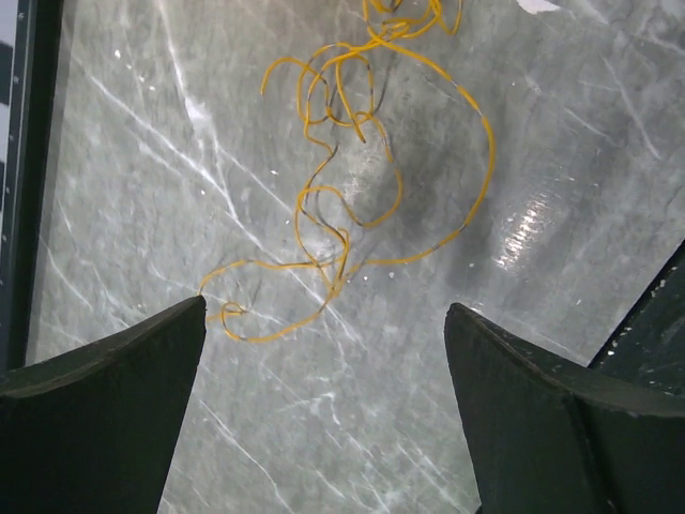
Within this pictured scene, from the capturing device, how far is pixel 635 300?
0.694 ft

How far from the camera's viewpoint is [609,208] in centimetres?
20.3

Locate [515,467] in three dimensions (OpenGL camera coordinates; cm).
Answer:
(3.7, -4.4, -8.8)

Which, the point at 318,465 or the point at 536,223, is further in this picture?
the point at 318,465

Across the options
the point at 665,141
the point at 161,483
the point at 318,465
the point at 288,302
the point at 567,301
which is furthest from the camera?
the point at 318,465

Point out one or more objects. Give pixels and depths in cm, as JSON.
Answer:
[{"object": "grey marble table", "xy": [128, 214], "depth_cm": 27.8}]

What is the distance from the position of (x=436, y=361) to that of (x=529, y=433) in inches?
6.71

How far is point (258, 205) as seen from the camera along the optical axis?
252 millimetres

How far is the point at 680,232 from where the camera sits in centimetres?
19.8

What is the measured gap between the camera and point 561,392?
0.073 metres

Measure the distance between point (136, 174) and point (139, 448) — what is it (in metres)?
0.212

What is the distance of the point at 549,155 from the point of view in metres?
0.204

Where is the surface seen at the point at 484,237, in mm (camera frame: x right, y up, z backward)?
(76, 12, -223)

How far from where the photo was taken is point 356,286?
9.82 inches

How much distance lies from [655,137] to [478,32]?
0.095 metres

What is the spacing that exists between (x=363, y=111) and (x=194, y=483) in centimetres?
30.9

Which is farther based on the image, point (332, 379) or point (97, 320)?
point (97, 320)

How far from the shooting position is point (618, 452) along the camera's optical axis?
56 millimetres
